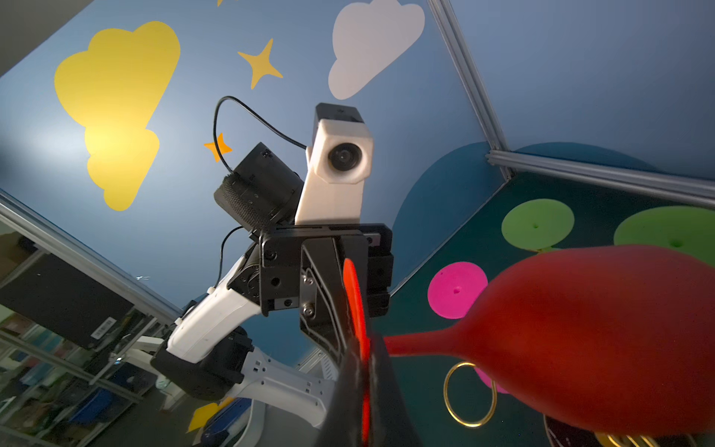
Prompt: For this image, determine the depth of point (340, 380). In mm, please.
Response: 73 mm

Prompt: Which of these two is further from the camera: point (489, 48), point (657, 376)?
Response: point (489, 48)

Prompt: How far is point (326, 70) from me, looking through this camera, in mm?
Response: 629 mm

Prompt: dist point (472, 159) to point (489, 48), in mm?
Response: 308 mm

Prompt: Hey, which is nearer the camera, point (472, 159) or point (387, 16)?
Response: point (387, 16)

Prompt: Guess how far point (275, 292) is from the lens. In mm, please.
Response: 178 mm

